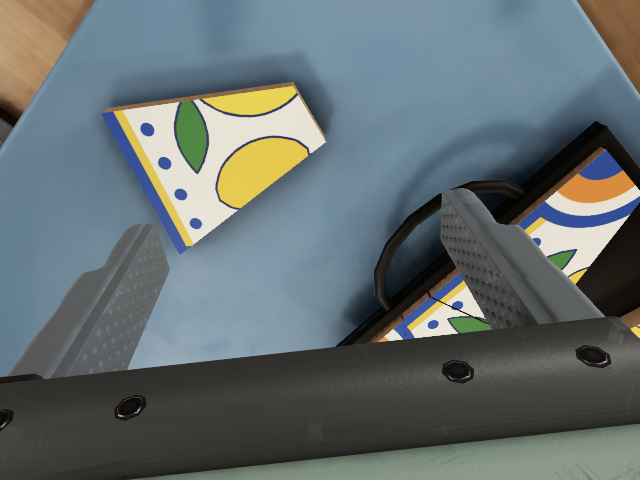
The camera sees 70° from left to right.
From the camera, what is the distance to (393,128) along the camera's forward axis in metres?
0.198

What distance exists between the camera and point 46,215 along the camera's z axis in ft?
0.687

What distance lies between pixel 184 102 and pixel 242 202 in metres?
0.047

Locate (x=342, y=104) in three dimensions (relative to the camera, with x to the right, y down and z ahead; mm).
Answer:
(9, -57, 192)

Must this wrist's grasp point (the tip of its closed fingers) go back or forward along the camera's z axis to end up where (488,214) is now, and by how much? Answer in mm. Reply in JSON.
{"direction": "back", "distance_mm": 23}

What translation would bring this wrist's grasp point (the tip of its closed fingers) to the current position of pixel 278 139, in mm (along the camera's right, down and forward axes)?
(-11, -38, 25)

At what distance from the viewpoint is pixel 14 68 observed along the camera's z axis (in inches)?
36.65

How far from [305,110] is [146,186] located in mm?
75

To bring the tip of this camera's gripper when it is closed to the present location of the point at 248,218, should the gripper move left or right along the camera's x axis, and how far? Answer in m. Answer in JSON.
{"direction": "left", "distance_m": 0.027}

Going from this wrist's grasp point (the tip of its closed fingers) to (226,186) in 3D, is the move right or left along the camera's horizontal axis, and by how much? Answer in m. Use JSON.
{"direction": "left", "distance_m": 0.034}

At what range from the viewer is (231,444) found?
0.063 metres

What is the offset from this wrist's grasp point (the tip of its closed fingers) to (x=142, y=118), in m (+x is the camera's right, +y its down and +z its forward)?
(-0.064, -0.045, 0.018)

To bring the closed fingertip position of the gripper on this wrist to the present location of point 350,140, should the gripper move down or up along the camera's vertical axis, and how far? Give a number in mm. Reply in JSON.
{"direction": "up", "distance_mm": 40}

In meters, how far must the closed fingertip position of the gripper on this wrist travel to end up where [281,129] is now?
0.049

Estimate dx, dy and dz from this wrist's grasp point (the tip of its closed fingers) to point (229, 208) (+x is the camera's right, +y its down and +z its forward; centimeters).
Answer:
(-3.4, -1.1, 3.9)

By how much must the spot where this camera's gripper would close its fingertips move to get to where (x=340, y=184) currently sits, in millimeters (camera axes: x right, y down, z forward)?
(16, -22, 46)

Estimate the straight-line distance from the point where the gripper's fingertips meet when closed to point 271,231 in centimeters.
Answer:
5.8

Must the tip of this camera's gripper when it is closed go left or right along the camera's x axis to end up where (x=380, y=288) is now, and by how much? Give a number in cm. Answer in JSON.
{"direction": "right", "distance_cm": 3.5}

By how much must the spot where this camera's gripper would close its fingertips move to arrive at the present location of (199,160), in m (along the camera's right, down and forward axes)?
(-0.044, -0.030, 0.027)
